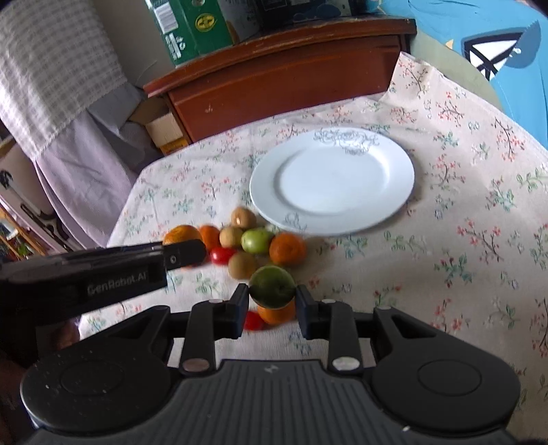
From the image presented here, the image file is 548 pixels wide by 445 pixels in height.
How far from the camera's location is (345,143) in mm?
336

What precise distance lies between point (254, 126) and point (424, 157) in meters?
0.296

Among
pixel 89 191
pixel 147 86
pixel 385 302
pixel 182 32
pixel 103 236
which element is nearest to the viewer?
pixel 385 302

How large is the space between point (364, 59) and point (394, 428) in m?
0.473

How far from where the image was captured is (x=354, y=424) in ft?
0.120

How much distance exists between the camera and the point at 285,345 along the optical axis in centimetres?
19.1

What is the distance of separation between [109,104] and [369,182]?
0.619 metres

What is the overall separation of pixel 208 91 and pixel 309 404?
0.461 metres

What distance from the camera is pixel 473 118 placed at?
0.732 ft

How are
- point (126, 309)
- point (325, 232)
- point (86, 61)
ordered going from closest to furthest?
point (325, 232) → point (126, 309) → point (86, 61)

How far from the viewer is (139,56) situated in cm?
62.7

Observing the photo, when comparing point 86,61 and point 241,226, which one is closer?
point 241,226

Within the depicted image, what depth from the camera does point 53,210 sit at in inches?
23.72

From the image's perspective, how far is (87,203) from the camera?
1.835 ft

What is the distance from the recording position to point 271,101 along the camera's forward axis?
0.412 m

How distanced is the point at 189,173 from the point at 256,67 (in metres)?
0.217

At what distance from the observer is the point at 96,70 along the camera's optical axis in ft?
1.410

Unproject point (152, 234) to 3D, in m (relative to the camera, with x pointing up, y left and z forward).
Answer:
(-0.006, 0.170, 0.342)

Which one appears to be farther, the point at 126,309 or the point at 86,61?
the point at 86,61

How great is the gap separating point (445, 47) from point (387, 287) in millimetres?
340

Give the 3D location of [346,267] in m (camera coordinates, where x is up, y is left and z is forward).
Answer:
(-0.034, -0.069, 0.223)

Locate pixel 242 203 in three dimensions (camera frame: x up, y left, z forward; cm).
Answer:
(3.4, 3.6, 32.2)

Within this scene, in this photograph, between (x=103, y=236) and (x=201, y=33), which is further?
(x=103, y=236)
